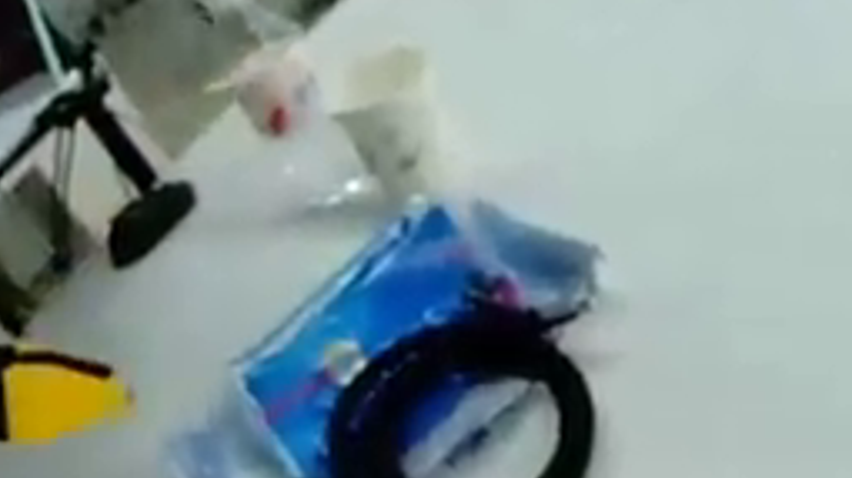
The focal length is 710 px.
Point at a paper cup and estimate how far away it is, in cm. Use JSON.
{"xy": [402, 138], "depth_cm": 40.5}
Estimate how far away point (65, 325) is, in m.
0.556
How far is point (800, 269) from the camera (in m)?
0.265
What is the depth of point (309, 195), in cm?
52.5
